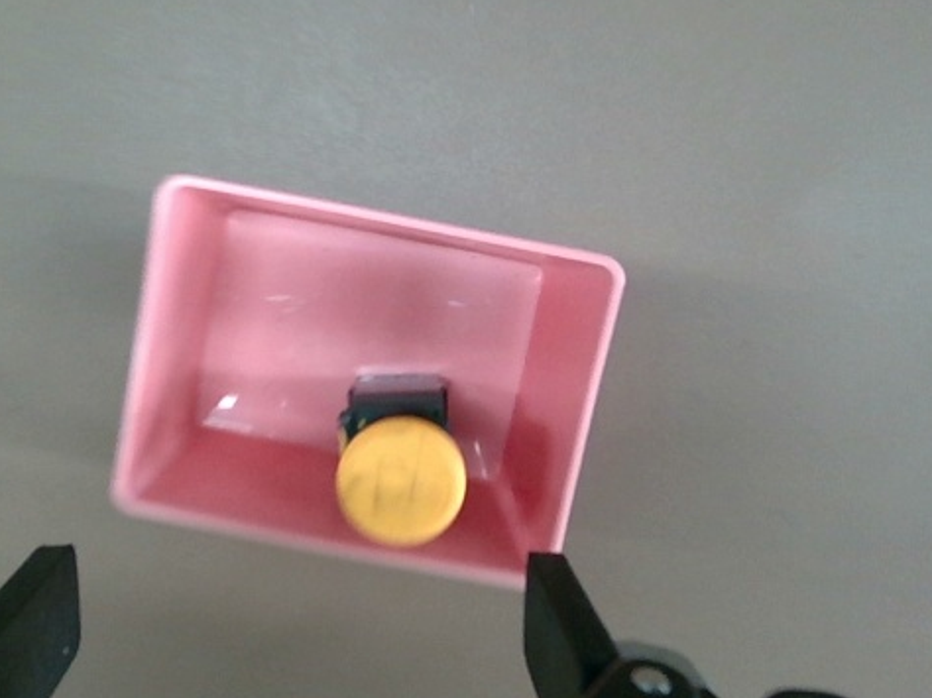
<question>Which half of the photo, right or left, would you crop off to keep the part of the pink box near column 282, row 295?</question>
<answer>right</answer>
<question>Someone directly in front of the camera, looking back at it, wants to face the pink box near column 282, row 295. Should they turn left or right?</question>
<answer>right</answer>
